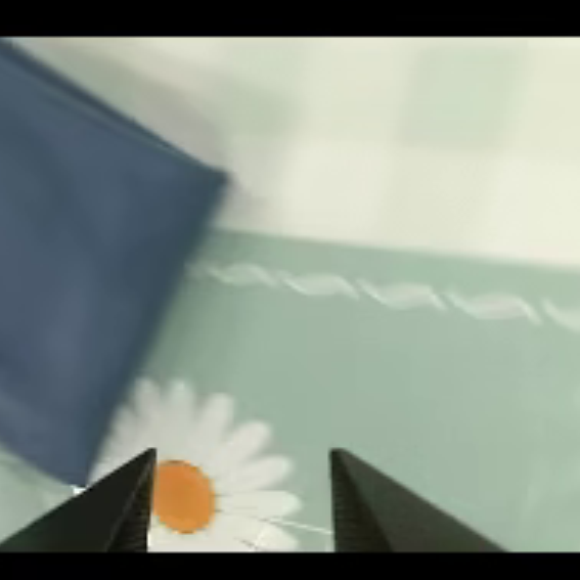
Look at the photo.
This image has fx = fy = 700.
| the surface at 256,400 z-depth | 32.8 cm |
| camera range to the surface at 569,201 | 27.5 cm |
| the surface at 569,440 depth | 29.1 cm |
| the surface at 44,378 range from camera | 33.1 cm |
